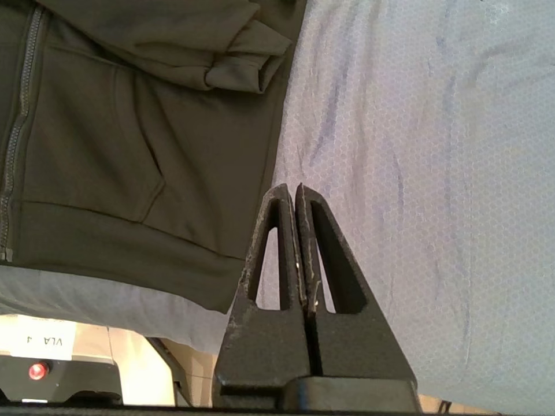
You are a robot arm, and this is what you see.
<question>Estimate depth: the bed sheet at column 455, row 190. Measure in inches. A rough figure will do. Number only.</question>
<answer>14</answer>
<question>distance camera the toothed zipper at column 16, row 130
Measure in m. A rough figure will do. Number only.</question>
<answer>0.32</answer>
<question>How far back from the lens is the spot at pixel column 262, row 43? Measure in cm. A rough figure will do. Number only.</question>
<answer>36</answer>
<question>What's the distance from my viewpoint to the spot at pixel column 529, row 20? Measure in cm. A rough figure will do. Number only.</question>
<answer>42</answer>
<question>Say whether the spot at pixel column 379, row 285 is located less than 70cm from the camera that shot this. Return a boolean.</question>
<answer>True</answer>
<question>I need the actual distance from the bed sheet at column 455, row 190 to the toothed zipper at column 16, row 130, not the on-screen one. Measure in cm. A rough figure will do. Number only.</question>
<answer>41</answer>
